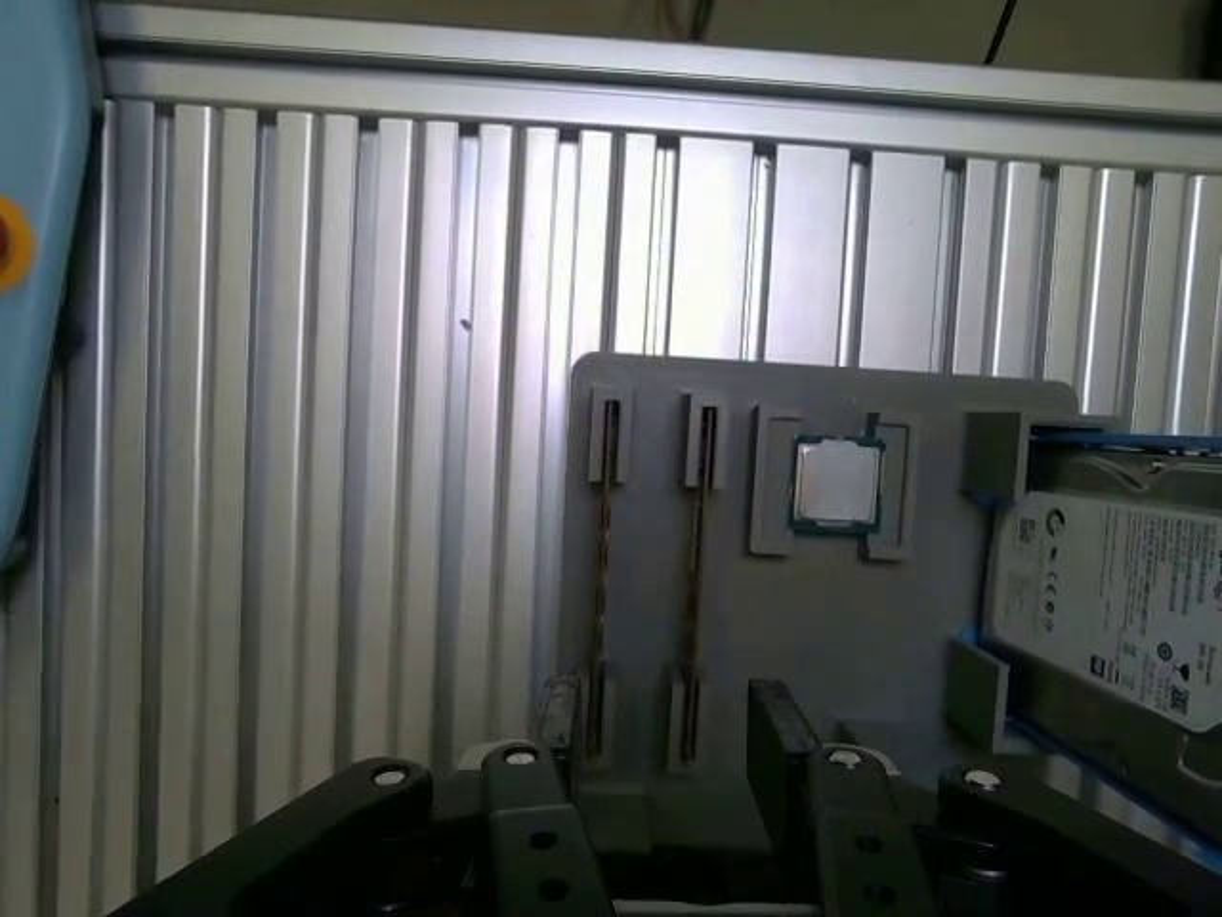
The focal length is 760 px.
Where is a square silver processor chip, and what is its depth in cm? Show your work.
Position in the image: (837, 476)
Edge pixels: (837, 440), (837, 528)
Apparent size = 528 - 440 = 88 px
Physical size: about 3.4 cm
Distance from the camera = focal length * physical size / apparent size = 760 * 3.4 / 88 = 29.4 cm
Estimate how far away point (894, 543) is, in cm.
29.5
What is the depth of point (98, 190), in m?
0.293
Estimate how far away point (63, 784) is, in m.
0.307
